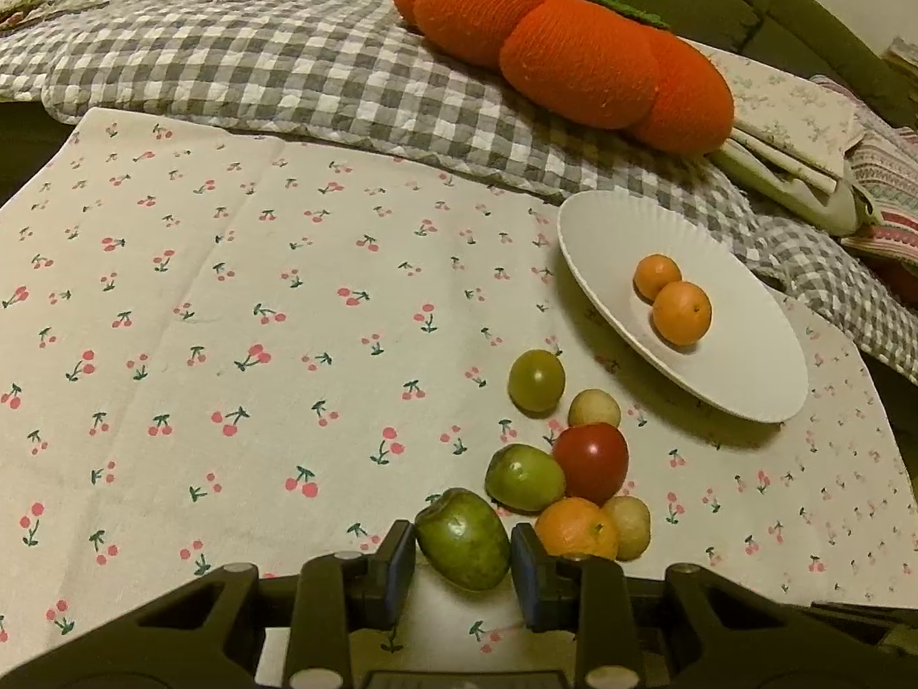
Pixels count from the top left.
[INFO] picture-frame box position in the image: not in the image
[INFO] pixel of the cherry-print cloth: (200, 367)
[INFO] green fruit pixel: (465, 548)
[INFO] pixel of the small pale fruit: (596, 409)
